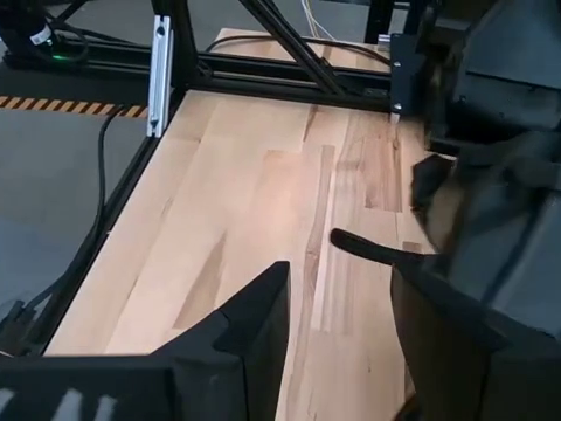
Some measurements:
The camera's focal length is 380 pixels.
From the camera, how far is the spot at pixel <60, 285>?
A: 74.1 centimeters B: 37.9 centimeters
B
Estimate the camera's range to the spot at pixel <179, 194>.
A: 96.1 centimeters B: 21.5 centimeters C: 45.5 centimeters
C
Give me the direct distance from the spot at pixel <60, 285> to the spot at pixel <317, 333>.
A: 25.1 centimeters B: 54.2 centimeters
A
